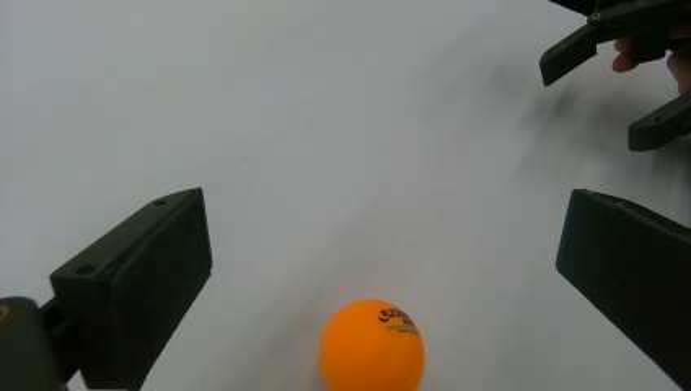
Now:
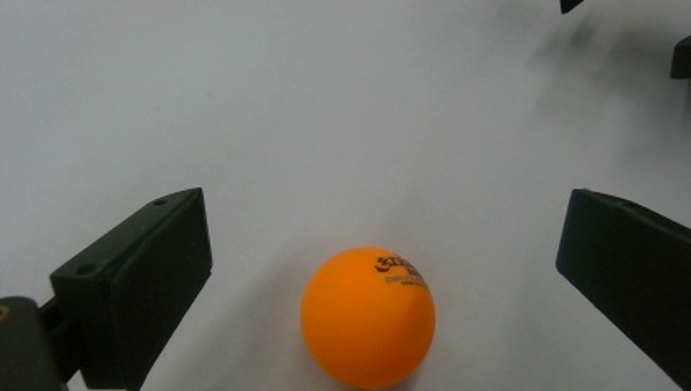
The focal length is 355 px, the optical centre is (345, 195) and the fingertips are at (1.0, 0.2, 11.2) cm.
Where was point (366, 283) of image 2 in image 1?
[370, 330]
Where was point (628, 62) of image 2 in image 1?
[601, 130]
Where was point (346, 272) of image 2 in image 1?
[355, 321]
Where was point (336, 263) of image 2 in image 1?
[347, 312]
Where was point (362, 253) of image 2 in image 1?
[368, 304]
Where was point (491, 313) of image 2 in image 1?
[474, 355]
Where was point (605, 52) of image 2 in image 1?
[582, 120]
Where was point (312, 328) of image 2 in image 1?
[327, 364]
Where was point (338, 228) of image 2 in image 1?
[347, 278]
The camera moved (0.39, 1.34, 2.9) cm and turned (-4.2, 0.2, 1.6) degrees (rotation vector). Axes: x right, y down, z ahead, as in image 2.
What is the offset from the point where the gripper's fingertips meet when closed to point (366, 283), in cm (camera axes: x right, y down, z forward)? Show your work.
In image 1: (370, 330)
Lens distortion: small
With the camera's turn undone = (370, 330) rotated by (4.2, -0.2, -1.6) degrees = (371, 300)
Shift in y = 300 - 283 = 17 px
Pixels from centre = 300 - 195 = 105 px
Depth = (focal length · move down - pixels from centre · move ahead) / shift = (355 · 1.34 - 105 · 2.9) / 17 = (475.7 - 304.5) / 17 = 171.2 / 17 = 10.1 cm
Right of the camera = (x - centre x) · depth / focal length = (366 - 345) · 10.1 / 355 = 0.6 cm
Down from the camera = (y - centre y) · depth / focal length = (283 - 195) · 10.1 / 355 = 2.5 cm
Offset = (right, down, depth) - fingertips = (0.6, 2.5, 10.1) - (1.0, 0.2, 11.2) = (-0.4, 2.3, -1.1) cm
Would the fingertips close on that exact spot? no
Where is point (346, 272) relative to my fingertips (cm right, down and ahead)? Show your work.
In image 1: (355, 321)
Lens distortion: small
With the camera's turn undone = (355, 321) rotated by (4.2, -0.2, -1.6) degrees = (357, 292)
Shift in y = 292 - 272 = 20 px
Pixels from centre = 292 - 195 = 97 px
Depth = (focal length · move down - pixels from centre · move ahead) / shift = (355 · 1.34 - 97 · 2.9) / 20 = (475.7 - 281.3) / 20 = 194.4 / 20 = 9.7 cm
Right of the camera = (x - centre x) · depth / focal length = (346 - 345) · 9.7 / 355 = 0.0 cm
Down from the camera = (y - centre y) · depth / focal length = (272 - 195) · 9.7 / 355 = 2.1 cm
Offset = (right, down, depth) - fingertips = (0.0, 2.1, 9.7) - (1.0, 0.2, 11.2) = (-1.0, 1.9, -1.5) cm
Would the fingertips close on that exact spot? maybe
